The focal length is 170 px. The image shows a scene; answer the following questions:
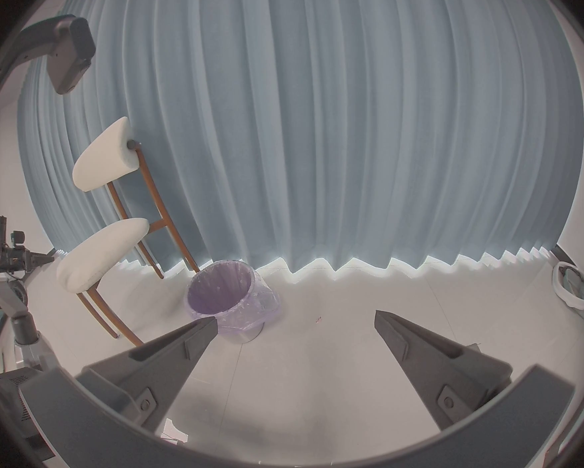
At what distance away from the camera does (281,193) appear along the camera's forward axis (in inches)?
24.15

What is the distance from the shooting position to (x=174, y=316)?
23.96 inches

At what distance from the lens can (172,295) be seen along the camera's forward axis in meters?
0.70

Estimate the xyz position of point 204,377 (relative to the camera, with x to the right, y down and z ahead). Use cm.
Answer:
(-28.6, 46.1, 42.1)

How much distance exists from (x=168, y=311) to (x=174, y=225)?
1.245 feet

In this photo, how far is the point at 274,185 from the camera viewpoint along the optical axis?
0.63 m

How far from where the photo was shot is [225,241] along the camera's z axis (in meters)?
0.81

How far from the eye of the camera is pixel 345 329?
56.5 cm

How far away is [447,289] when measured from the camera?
0.63 meters

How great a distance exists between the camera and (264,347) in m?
0.54

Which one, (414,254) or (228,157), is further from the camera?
(414,254)

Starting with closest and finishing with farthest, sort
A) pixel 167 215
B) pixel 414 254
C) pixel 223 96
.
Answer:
pixel 223 96
pixel 167 215
pixel 414 254

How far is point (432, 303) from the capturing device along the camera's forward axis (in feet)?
1.93

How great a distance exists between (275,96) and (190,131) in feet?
1.13

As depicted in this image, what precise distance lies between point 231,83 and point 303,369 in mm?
946

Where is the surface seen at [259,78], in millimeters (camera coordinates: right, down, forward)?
(-102, -471, 412)

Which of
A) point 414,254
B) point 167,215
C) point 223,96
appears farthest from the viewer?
point 414,254

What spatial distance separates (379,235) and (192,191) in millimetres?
805

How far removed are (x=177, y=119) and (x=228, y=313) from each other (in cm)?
67.4

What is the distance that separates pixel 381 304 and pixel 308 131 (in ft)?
2.35

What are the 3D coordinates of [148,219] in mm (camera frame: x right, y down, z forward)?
(-648, -67, 645)

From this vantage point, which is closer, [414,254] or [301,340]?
[301,340]

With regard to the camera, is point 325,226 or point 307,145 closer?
point 307,145
